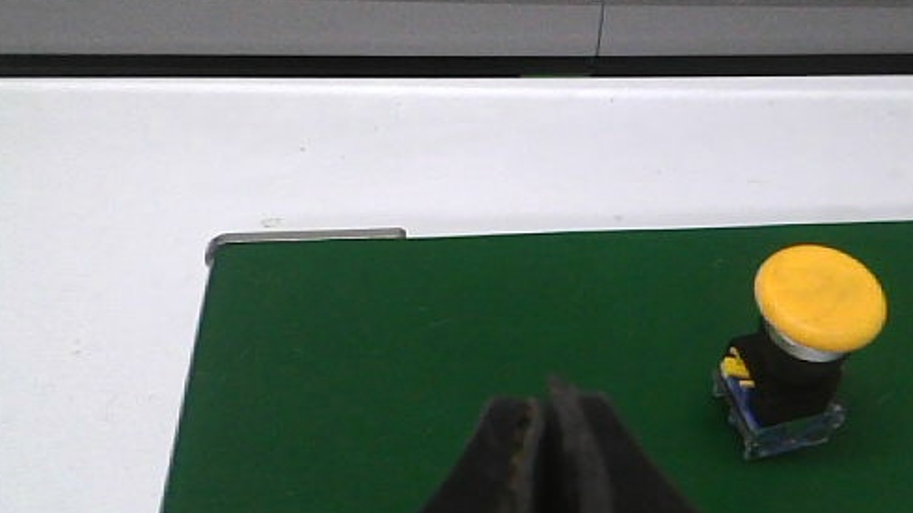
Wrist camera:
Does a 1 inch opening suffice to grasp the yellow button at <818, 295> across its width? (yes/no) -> No.
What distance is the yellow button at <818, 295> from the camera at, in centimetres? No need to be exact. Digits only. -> 27
